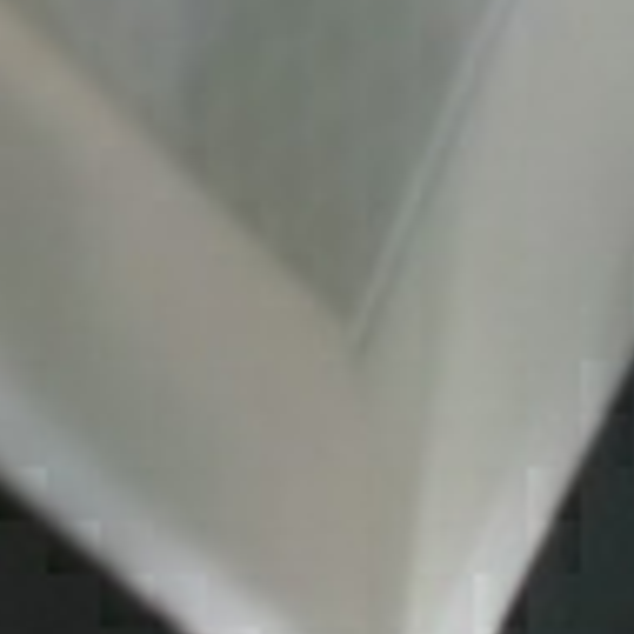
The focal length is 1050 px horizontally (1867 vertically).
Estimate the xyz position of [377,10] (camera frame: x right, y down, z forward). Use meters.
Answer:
(0.007, -0.021, 0.126)

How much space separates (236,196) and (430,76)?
0.99 inches

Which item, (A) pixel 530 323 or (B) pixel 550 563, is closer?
(A) pixel 530 323

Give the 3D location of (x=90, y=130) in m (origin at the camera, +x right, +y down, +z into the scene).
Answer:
(-0.027, -0.012, 0.124)

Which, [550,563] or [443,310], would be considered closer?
[443,310]

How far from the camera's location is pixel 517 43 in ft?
0.414

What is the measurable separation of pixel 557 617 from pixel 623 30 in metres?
0.061

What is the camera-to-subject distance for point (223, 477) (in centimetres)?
10.8

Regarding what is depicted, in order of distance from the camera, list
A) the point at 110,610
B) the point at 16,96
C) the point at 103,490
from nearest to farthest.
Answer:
the point at 103,490
the point at 16,96
the point at 110,610

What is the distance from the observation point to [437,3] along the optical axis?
0.126 meters

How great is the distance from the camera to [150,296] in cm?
11.6

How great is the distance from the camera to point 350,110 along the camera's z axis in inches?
5.09

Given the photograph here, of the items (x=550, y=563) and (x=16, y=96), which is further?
(x=550, y=563)

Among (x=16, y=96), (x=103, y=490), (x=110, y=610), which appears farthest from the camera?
(x=110, y=610)

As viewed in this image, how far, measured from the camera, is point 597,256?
0.099 m

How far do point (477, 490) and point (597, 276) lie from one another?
17 millimetres

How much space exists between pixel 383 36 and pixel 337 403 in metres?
0.026

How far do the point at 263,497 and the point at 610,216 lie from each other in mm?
38

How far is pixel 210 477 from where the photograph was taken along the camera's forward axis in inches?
4.21

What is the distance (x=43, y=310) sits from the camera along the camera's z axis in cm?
10.3

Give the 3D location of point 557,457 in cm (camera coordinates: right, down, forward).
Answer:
(2.1, 0.7, 9.8)

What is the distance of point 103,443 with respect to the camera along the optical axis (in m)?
0.099

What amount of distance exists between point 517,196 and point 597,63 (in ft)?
0.040
